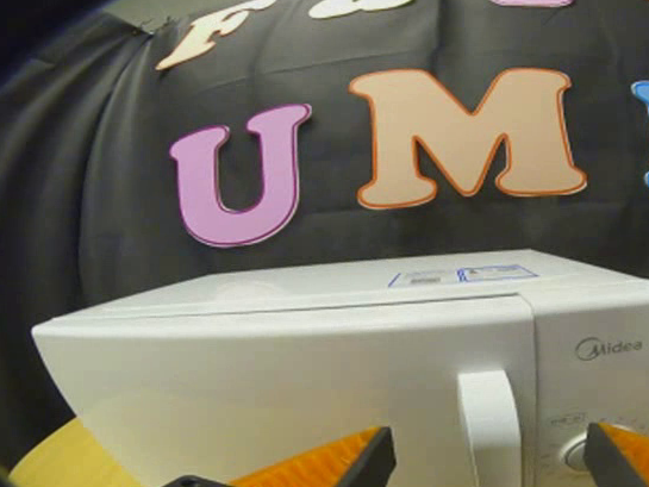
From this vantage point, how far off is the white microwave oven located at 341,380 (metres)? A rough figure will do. 0.16 metres.
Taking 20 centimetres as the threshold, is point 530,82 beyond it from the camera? Yes.
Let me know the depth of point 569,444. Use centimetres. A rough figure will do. 13 centimetres.
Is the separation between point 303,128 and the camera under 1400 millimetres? Yes.
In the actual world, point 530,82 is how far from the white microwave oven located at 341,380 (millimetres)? 554 millimetres.
